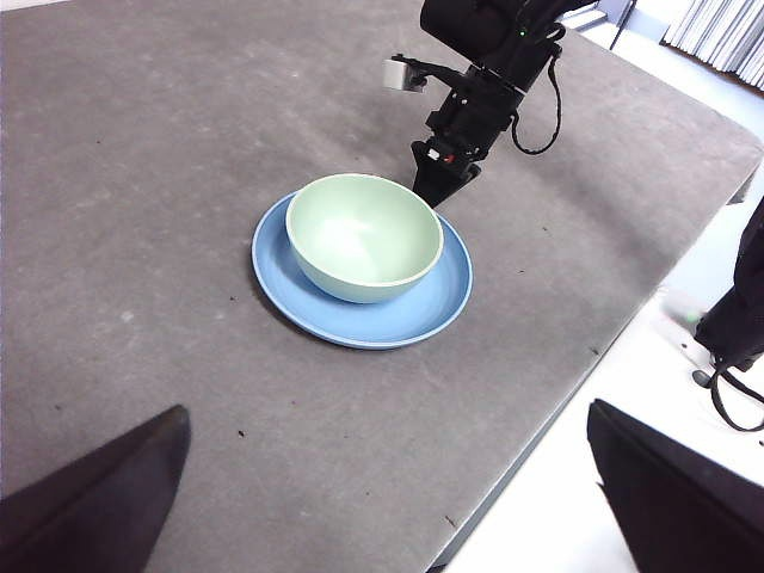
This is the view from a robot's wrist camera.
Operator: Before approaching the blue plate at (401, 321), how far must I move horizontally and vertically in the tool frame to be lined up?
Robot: right: 0.3 inches; down: 4.8 inches
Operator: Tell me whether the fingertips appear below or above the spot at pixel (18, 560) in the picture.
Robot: above
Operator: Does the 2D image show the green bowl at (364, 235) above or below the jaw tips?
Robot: above
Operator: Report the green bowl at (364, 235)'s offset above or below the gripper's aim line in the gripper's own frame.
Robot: down: 2.5 inches
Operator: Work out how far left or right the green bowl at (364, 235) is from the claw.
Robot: left: 1.0 inches
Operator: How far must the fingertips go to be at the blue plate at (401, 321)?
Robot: 13.6 inches
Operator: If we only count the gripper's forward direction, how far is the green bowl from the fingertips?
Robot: 15.8 inches
